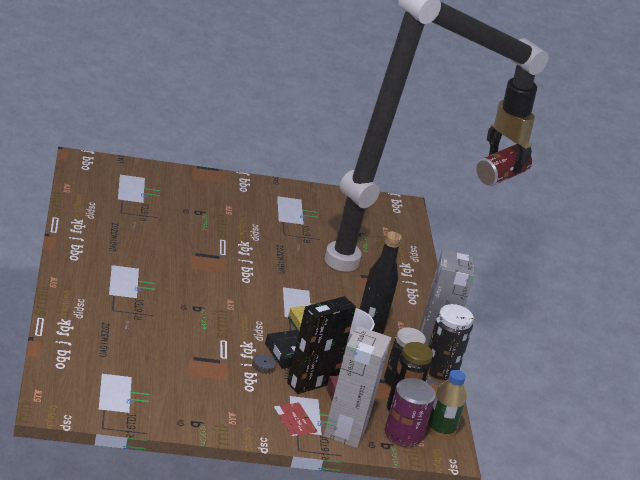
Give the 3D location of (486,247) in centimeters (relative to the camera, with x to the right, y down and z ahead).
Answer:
(54.9, 2.5, 535.0)

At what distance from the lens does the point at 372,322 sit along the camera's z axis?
3.14 meters

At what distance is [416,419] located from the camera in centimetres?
297.2

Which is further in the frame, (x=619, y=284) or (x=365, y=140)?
(x=619, y=284)

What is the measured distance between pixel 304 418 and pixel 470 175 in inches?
111.21

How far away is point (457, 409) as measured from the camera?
118.59 inches

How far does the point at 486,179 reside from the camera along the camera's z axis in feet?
11.96

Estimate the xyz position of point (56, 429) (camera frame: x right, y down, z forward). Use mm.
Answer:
(-465, 335, 2863)

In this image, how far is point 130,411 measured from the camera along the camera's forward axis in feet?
9.65

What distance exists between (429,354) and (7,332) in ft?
5.95

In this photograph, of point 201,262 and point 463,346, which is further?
point 201,262

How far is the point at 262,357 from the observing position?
123.24 inches

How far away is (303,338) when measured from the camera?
302.5 centimetres

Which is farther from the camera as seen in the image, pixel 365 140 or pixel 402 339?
pixel 365 140

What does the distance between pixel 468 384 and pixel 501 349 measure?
231mm

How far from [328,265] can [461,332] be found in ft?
1.42

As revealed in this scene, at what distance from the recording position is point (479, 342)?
4888 mm
